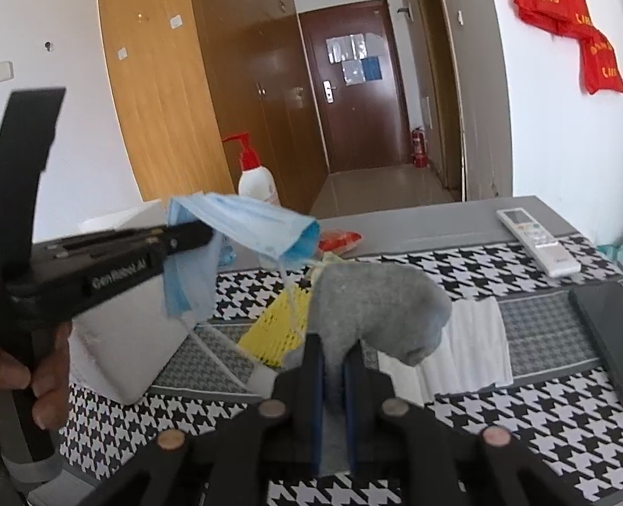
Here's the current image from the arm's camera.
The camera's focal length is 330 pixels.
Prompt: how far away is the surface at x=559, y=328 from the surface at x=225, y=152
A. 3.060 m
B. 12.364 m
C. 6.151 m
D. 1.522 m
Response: D.

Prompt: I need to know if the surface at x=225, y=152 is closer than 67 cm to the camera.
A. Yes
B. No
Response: B.

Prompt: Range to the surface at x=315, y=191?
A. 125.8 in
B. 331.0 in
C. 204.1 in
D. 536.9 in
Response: A.

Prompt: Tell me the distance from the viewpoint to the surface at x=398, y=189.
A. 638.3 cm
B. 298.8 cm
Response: B.

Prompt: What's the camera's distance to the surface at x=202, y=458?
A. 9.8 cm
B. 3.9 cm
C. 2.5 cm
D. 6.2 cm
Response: D.

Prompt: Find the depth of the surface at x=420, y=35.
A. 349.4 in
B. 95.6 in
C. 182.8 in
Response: B.

